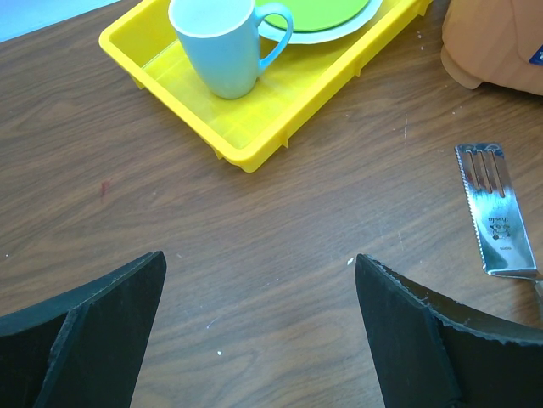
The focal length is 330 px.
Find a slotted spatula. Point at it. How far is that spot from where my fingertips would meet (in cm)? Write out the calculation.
Where the fingertips would meet: pixel (258, 261), depth ≈ 14.8 cm
Slotted spatula: pixel (498, 224), depth ≈ 32.1 cm
Forward = object depth - fingertip depth = 32.1 - 14.8 = 17.3 cm
Right of the fingertips ≈ 22.5 cm
Down from the fingertips ≈ -0.7 cm
Straight-line distance = sqrt(forward^2 + right^2 + down^2) = sqrt(17.3^2 + 22.5^2 + (-0.7)^2) = 28.4 cm
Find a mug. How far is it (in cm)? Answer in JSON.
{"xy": [217, 30], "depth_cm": 33.0}
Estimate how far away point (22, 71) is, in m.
0.449
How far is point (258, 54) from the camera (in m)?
0.359
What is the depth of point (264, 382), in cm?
29.2
